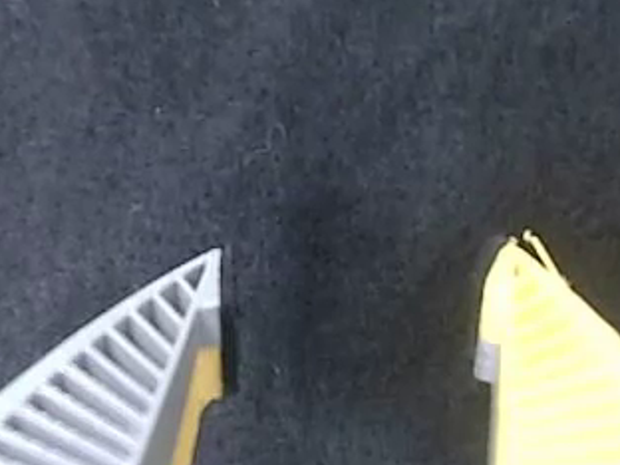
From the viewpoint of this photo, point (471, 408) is 14.2 cm away.
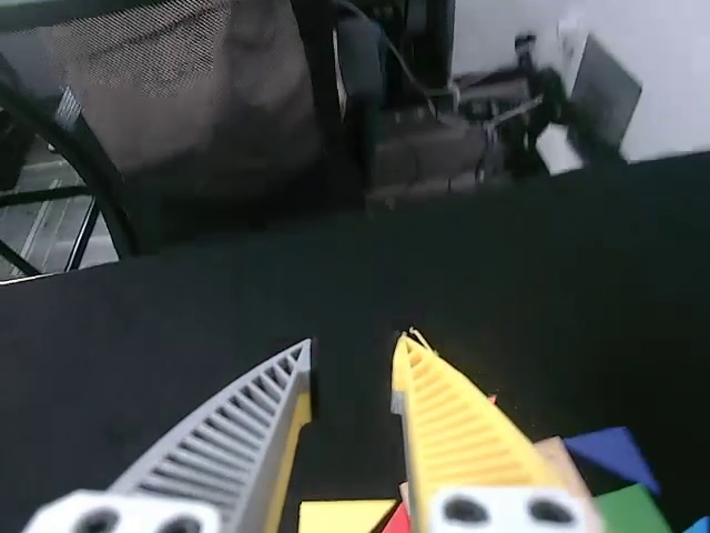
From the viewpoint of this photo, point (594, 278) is 44.6 cm away.
